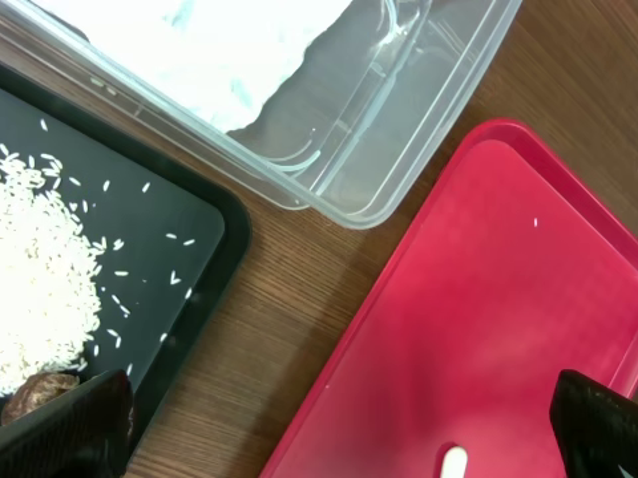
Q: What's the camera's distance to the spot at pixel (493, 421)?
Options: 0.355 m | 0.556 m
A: 0.355 m
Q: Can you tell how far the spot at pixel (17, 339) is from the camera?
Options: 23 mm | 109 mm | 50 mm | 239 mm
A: 239 mm
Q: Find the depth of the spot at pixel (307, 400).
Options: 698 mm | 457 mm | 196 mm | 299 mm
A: 299 mm
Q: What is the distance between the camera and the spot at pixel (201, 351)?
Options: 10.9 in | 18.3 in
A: 10.9 in
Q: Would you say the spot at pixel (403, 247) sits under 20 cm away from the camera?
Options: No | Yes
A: No
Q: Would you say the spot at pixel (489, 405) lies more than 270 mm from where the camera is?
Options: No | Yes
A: Yes
